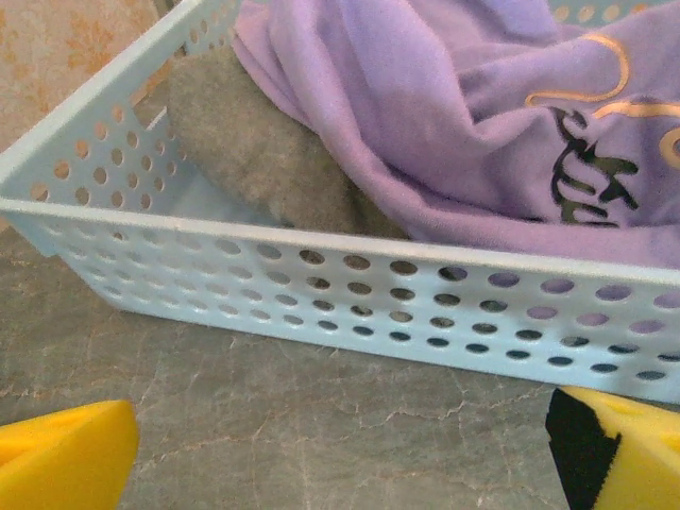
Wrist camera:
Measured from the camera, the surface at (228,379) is 18.4 cm away.
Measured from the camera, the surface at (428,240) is 12.5 cm away.
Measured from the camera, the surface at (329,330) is 17.4 cm away.
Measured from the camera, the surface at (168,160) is 24.6 cm away.
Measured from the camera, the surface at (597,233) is 12.6 cm away.
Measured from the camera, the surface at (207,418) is 17.4 cm away.
